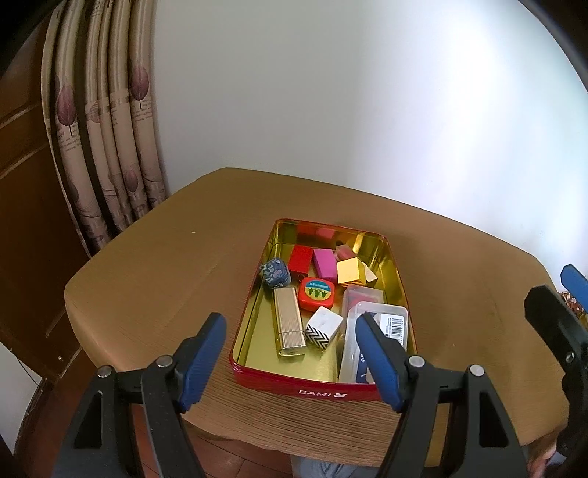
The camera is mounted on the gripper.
the blue patterned block width (real) - 1.4 inches.
the blue patterned block distance to camera - 11.4 inches.
